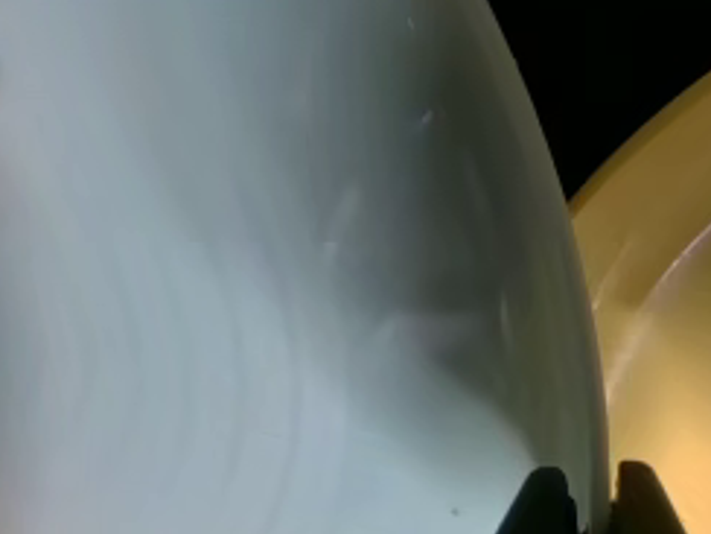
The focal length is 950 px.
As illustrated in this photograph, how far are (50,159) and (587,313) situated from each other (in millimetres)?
63

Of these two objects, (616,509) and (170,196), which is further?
(170,196)

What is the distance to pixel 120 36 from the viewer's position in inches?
4.19

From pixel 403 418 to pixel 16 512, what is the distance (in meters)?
0.06

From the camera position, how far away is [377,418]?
0.11 m

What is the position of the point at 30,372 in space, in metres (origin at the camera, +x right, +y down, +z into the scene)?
(-0.040, 0.013, 0.133)

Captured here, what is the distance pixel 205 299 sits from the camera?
0.382ft

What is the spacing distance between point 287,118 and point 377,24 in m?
0.01

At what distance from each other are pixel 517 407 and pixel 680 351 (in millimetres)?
19

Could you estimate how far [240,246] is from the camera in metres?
0.11

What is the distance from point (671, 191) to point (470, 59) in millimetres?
24

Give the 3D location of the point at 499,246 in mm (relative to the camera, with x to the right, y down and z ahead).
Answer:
(15, -2, 98)

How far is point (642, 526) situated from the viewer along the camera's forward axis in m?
0.08

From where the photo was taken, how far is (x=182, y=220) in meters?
0.11

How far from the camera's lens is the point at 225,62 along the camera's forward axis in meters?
0.10

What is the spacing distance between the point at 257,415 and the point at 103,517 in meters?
0.03

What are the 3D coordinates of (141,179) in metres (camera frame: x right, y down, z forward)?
(-0.023, -0.010, 0.113)

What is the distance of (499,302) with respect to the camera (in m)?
0.10

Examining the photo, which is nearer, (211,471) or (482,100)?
(482,100)

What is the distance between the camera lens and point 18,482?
0.14 metres
